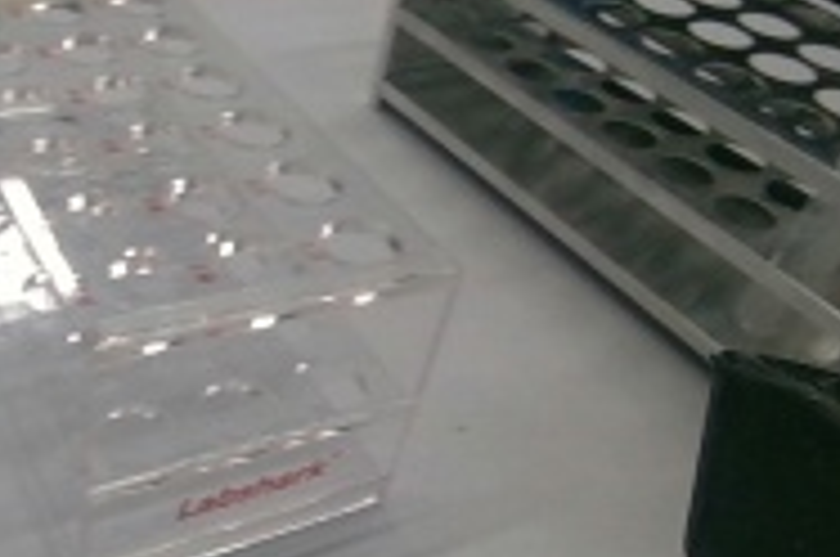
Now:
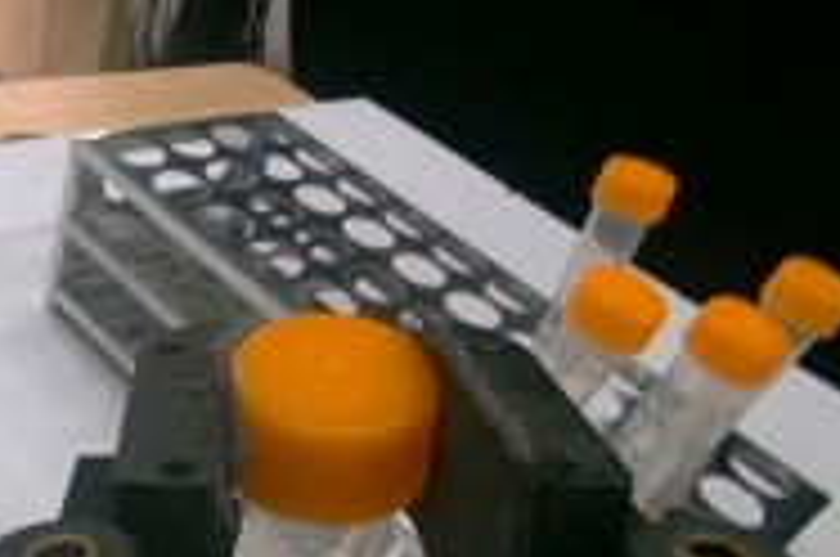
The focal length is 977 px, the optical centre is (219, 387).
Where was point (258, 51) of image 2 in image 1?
out of view
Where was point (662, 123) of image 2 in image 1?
out of view
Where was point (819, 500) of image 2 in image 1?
out of view
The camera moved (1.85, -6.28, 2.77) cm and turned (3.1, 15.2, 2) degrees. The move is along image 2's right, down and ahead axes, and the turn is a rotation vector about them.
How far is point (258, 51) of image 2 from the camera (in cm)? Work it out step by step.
Match in image 1: out of view, so can't triangulate
Depth: about 159.2 cm
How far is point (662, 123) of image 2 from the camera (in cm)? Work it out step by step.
Match in image 1: out of view, so can't triangulate
Depth: about 111.5 cm
